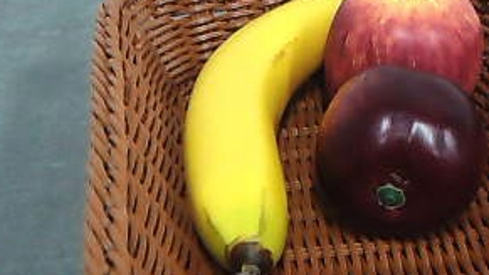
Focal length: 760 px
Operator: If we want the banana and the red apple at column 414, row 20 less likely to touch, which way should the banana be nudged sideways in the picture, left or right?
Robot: Left.
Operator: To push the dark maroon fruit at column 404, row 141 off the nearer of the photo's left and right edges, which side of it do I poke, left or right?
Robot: Left.
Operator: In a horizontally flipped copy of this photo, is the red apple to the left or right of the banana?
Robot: Left.
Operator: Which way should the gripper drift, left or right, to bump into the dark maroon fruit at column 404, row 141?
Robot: Right.
